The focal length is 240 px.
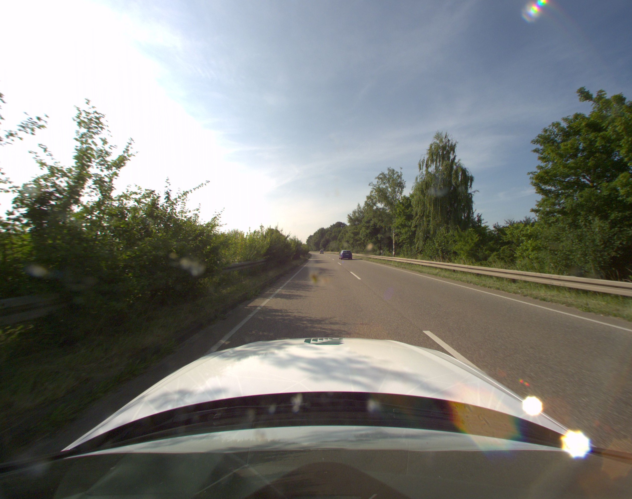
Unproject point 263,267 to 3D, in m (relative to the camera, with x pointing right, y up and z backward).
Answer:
(-3.48, -1.16, -14.56)

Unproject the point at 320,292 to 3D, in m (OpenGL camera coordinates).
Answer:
(-0.01, -1.58, -8.48)

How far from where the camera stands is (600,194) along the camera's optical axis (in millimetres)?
8306

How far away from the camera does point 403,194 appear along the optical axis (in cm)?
2714

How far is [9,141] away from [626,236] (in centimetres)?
1514

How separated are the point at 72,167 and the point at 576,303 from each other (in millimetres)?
10793

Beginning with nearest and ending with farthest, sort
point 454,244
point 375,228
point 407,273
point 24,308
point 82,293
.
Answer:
1. point 24,308
2. point 82,293
3. point 407,273
4. point 454,244
5. point 375,228

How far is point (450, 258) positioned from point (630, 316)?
1541cm

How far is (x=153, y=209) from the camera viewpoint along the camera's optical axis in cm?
497

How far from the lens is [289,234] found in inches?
770

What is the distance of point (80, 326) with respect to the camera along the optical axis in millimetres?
3466

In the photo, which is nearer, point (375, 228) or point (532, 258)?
point (532, 258)

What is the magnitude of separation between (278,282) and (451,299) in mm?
7603

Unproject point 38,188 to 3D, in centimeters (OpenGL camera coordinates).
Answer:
(-384, 79, -322)

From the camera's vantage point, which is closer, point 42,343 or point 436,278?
point 42,343

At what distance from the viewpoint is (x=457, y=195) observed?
20.9 m

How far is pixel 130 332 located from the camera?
3.76 meters

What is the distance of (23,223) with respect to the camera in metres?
3.06

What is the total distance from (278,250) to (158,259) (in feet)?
35.0

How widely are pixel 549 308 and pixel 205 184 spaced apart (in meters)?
8.75

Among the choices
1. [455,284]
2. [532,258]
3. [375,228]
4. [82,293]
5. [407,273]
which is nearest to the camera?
[82,293]

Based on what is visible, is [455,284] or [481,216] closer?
[455,284]

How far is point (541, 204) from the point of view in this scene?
10.8 meters
